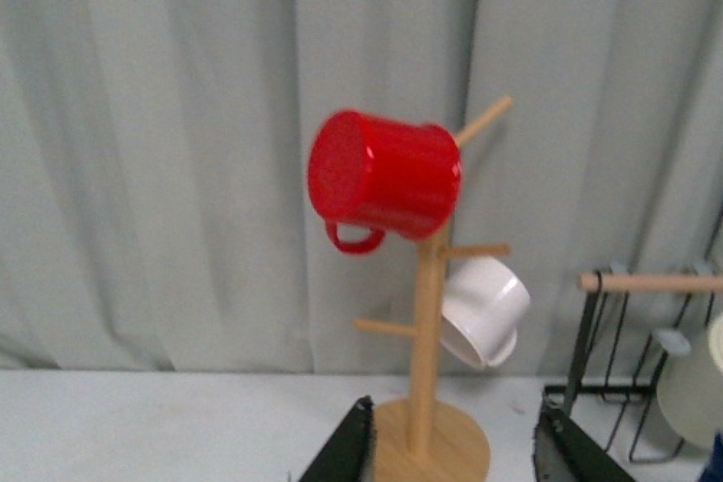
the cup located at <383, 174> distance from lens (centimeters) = 30.6
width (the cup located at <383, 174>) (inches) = 3.5
